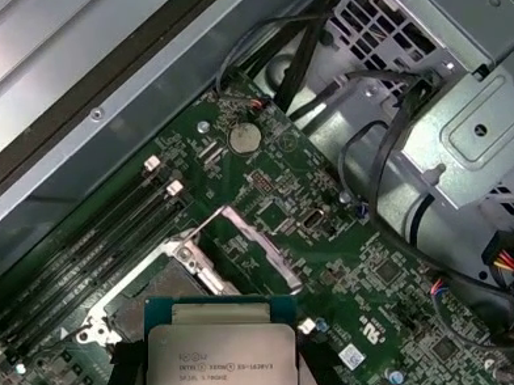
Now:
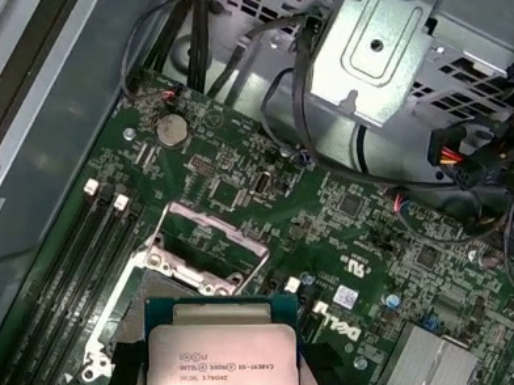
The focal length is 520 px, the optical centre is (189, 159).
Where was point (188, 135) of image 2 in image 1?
[258, 148]
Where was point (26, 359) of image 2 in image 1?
[31, 300]
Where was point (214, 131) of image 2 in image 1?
[283, 154]
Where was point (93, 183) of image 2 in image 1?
[155, 161]
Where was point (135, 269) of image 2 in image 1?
[163, 255]
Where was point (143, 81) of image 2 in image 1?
[234, 83]
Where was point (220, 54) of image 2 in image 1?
[314, 84]
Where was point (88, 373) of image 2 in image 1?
[83, 335]
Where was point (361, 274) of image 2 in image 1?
[374, 340]
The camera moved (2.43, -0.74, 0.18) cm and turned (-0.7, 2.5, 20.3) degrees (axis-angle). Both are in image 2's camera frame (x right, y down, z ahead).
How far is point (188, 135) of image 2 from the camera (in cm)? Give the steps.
In image 1: (258, 148)
Lens distortion: small
With the camera's turn undone = (258, 148) rotated by (0.7, -2.5, -20.3) degrees = (226, 123)
Shift in x = 226 − 188 = 38 px
Pixels from centre = 226 − 189 = 37 px
Depth = (focal length × move right − pixels from centre × move ahead) ÷ shift = (520 × 2.43 − 37 × 0.18) ÷ 38 = (1263.6 − 6.66) ÷ 38 = 1256.94 ÷ 38 = 33.1 cm
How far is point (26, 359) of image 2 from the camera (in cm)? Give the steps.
In image 1: (31, 300)
Lens distortion: small
With the camera's turn undone = (31, 300) rotated by (0.7, -2.5, -20.3) degrees = (66, 345)
Shift in x = 66 − 26 = 40 px
Pixels from centre = 66 − 189 = -123 px
Depth = (focal length × move right − pixels from centre × move ahead) ÷ shift = (520 × 2.43 − (-123) × 0.18) ÷ 40 = (1263.6 − (-22.14)) ÷ 40 = 1285.74 ÷ 40 = 32.1 cm
